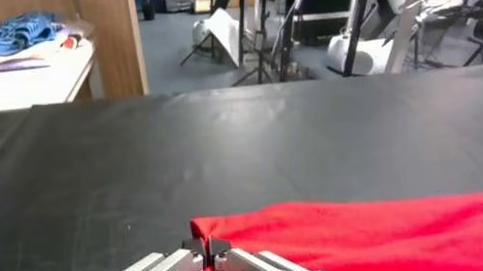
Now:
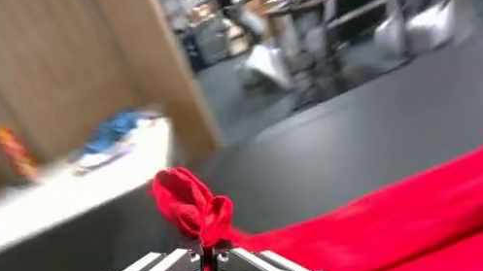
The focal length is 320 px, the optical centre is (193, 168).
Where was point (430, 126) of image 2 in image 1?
[353, 146]
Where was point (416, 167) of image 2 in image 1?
[328, 185]
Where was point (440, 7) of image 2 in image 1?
[383, 42]
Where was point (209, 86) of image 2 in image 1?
[159, 33]
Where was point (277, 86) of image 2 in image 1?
[227, 58]
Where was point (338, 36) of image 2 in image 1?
[297, 32]
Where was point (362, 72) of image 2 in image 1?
[306, 73]
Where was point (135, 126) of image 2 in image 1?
[50, 38]
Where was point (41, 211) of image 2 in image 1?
out of view
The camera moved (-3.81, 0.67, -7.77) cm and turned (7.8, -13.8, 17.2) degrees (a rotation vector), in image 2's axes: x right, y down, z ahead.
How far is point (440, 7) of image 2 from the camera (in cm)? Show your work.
Match in image 1: (383, 42)
Lens distortion: small
Corrected for the turn = (383, 42) rotated by (-7.8, 13.8, -17.2) degrees = (440, 5)
Shift in y = 5 - 7 = -2 px, too small to triangulate
Estimated depth ~ 232.5 cm
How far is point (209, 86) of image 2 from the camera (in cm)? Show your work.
Match in image 1: (159, 33)
Lens distortion: small
Corrected for the turn = (159, 33) rotated by (-7.8, 13.8, -17.2) degrees = (205, 86)
Shift in x = 205 - 209 = -4 px, too small to triangulate
Estimated depth ~ 463.8 cm
